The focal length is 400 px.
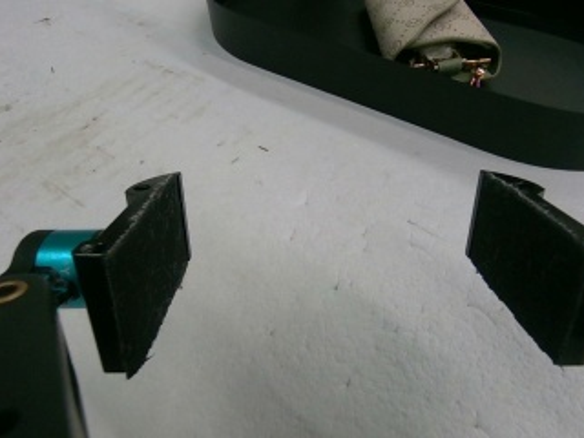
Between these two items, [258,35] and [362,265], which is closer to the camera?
[362,265]

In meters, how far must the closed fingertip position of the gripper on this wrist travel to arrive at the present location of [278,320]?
0.04

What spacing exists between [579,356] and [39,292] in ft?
0.32

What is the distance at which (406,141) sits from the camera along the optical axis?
7.49 inches

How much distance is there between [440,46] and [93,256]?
0.20 metres

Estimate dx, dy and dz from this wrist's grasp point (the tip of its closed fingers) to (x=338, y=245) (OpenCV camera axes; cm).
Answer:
(0.8, 0.4, 4.0)

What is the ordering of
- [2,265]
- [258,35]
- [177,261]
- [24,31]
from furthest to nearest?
[24,31], [258,35], [2,265], [177,261]

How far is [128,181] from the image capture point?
0.588 ft

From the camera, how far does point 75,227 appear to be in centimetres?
16.3

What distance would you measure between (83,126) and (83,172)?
0.04m

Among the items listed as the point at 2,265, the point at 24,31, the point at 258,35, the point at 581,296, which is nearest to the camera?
the point at 581,296

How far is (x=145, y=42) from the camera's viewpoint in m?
0.27

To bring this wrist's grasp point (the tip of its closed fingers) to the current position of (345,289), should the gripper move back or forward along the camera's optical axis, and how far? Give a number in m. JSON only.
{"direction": "forward", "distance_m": 0.028}

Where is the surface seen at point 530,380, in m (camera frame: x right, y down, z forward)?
(0.071, 0.048, 0.117)

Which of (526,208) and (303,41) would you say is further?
(303,41)

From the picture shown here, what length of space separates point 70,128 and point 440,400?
209 millimetres

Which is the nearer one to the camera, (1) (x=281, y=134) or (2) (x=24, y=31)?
(1) (x=281, y=134)

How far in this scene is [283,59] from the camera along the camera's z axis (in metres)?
0.22

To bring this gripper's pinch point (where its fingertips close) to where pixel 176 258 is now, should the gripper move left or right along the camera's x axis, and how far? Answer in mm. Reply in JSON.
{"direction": "left", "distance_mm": 39}

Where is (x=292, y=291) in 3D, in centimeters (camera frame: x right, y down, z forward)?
(0.0, 2.5, 14.0)

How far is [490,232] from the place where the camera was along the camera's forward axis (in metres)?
0.10

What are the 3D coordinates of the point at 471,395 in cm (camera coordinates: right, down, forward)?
(5.3, 5.2, 11.5)

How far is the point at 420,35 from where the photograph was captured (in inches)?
8.01

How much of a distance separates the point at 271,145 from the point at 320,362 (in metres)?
0.11

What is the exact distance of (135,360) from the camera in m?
0.07

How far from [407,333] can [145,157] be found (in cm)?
14.0

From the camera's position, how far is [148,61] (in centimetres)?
24.9
